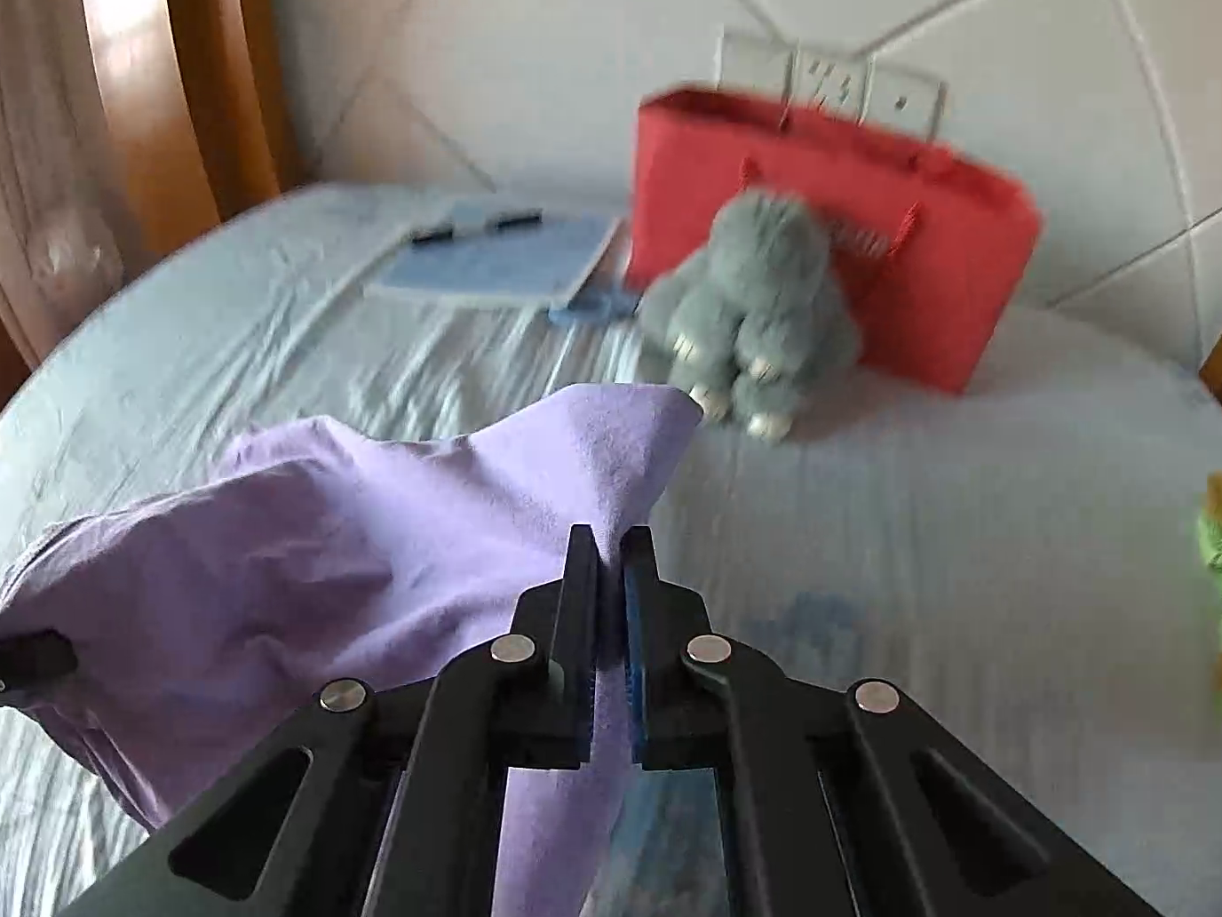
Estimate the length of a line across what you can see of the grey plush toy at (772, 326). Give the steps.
Physical size ≈ 11.2 cm
Opposite edges: (693, 252), (820, 372)
Size in pixels = √((820 − 693)² + (372 − 252)²) = 175 px
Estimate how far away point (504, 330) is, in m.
0.389
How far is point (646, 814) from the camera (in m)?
0.172
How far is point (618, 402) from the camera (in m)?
0.128
